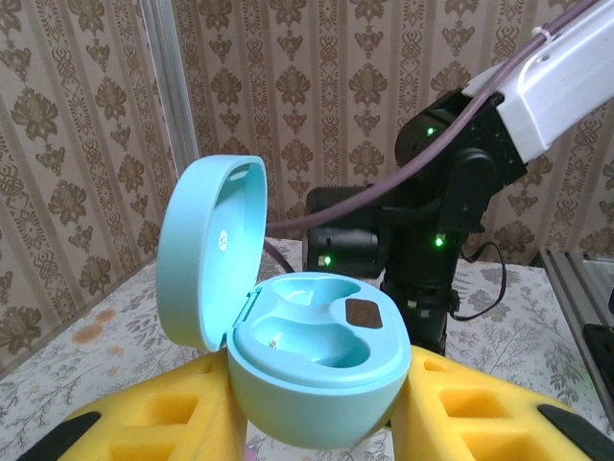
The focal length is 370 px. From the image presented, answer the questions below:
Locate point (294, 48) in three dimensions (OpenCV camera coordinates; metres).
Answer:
(-0.029, -0.326, 0.665)

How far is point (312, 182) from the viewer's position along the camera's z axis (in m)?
0.775

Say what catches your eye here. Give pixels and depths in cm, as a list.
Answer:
- teal charging case (321, 369): 6.7 cm

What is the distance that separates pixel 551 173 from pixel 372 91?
33.2 centimetres

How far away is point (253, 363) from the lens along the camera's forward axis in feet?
0.231

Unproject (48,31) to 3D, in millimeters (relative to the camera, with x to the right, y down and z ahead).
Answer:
(-374, -286, 529)

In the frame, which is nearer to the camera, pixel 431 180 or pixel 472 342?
pixel 431 180

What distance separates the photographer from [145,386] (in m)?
0.073

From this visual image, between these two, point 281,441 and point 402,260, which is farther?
point 402,260

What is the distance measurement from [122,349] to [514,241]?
68.5 centimetres

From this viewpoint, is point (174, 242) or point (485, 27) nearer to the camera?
point (174, 242)

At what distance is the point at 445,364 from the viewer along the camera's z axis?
80 mm

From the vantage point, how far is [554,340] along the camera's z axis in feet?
1.611

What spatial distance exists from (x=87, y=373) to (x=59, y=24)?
497 mm

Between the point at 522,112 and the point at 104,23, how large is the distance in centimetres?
66.5

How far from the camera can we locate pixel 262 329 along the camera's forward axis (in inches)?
3.28

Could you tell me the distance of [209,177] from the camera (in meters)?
0.069

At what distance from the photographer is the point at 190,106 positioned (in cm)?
78.0
